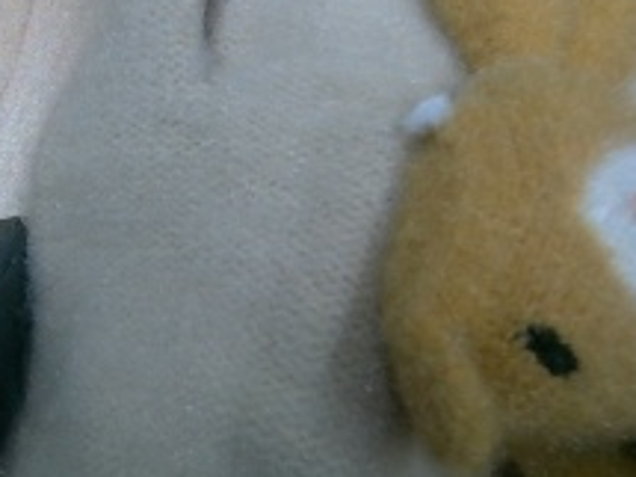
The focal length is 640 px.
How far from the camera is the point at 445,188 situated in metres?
0.069

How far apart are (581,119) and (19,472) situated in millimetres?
74

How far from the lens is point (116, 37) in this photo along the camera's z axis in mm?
85

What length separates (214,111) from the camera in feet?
0.255

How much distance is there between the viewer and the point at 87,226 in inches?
3.16

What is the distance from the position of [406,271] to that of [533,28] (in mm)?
37

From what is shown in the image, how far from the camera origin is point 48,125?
0.106 meters

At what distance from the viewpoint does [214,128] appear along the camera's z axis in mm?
77

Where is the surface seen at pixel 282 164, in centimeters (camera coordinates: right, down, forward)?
(-0.4, -0.8, 7.4)

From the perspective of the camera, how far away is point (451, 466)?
0.068 meters

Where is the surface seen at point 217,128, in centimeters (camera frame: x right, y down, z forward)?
(-1.2, -1.3, 7.7)

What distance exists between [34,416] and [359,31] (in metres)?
0.062

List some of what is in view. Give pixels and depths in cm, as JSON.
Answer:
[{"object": "tan plush animal", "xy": [533, 327], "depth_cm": 6.4}, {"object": "cream glove", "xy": [223, 359], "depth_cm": 6.9}]

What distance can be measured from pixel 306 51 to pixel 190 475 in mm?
51

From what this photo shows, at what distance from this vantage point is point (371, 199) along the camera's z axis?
2.82 inches
